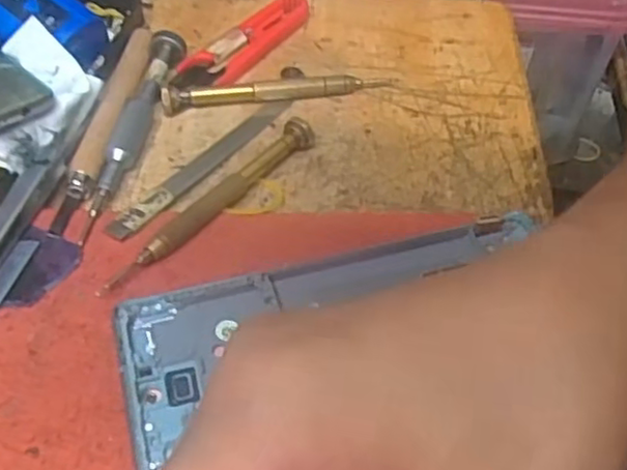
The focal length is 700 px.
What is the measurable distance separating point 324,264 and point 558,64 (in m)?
0.30

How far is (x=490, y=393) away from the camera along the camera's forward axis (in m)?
0.13

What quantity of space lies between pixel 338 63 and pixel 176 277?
150 mm

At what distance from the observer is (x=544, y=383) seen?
0.13 meters

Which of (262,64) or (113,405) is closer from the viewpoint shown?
(113,405)

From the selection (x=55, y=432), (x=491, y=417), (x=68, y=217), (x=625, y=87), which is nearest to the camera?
(x=491, y=417)

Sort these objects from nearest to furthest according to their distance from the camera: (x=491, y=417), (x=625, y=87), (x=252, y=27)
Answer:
(x=491, y=417) < (x=252, y=27) < (x=625, y=87)

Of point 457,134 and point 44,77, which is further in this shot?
point 457,134

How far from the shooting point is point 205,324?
0.24m

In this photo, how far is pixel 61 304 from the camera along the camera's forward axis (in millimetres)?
245

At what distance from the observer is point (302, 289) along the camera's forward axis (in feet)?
0.81

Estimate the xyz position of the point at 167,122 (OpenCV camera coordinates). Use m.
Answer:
(-0.065, -0.050, 0.315)

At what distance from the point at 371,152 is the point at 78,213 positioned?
0.410 ft

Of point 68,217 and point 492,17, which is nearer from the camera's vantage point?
point 68,217

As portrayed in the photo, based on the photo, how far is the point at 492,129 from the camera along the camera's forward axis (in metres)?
0.32

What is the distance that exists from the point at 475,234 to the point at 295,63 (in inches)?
5.38

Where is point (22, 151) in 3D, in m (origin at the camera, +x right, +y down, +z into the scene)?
(-0.112, -0.032, 0.271)

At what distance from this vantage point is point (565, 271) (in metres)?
0.15

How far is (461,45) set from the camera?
36.2cm

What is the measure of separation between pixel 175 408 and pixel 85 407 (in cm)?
2.9

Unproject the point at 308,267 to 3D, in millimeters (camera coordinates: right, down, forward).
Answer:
(-2, 12, 254)

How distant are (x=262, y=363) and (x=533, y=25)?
37.2 centimetres

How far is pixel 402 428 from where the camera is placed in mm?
130
